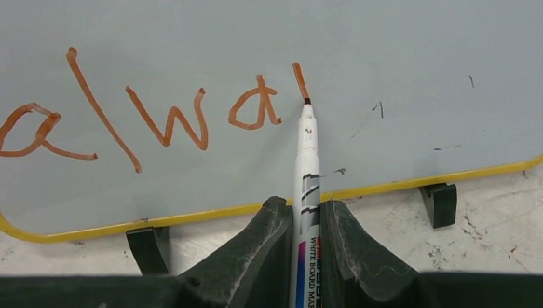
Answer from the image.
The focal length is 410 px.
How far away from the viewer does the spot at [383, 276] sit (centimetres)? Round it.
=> 7 centimetres
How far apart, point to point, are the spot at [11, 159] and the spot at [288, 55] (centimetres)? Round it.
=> 13 centimetres
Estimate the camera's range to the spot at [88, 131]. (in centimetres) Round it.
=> 18 centimetres
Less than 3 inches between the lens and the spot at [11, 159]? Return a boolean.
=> false
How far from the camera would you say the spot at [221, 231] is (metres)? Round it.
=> 0.23 metres
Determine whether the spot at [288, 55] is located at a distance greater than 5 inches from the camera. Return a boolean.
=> true
